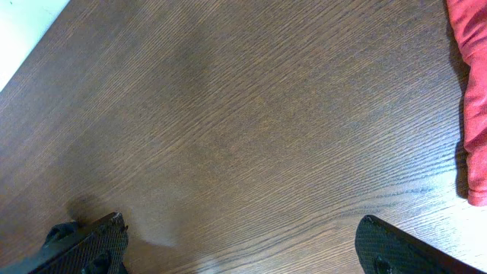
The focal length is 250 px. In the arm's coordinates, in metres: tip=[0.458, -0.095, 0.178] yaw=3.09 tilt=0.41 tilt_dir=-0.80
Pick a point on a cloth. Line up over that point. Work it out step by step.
Cloth: at (467, 16)
Where the gripper would land: (293, 143)
Offset right in the image ≈ 0.135 m
Offset up in the image ≈ 0.116 m
Image right, in the arm's axes = (cos(yaw), sin(yaw)) = (cos(3.09), sin(3.09)) = (-0.999, 0.052)
Image up, in the arm's axes = (-sin(yaw), cos(yaw)) = (-0.052, -0.999)
Move = offset right · image right + offset up · image up = 0.135 · (-0.999, 0.052) + 0.116 · (-0.052, -0.999) = (-0.141, -0.109) m
New position = tip + move = (0.458, -0.095) + (-0.141, -0.109) = (0.317, -0.204) m
Length of the move = √((-0.141)² + (-0.109)²) = 0.178 m
Lined up to begin with (within 0.02 m)? 0.178 ≥ 0.02, so no
